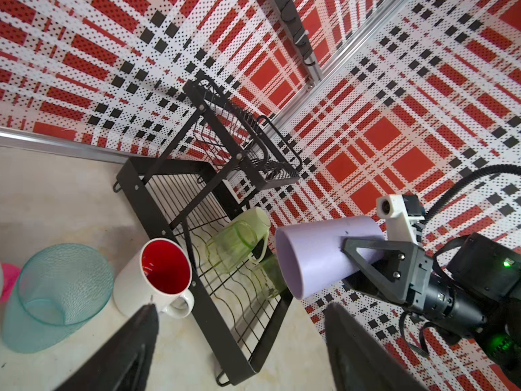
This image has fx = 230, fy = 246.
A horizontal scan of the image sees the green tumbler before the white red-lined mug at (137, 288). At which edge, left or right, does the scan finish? left
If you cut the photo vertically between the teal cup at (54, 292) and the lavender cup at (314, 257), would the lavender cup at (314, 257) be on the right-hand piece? yes
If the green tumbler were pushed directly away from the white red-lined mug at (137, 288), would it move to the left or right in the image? right
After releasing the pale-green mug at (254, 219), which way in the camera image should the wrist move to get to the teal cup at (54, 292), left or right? left
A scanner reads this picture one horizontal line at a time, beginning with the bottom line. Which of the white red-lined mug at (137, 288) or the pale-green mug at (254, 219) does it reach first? the white red-lined mug
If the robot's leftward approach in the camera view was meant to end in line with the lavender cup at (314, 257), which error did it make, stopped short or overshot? overshot
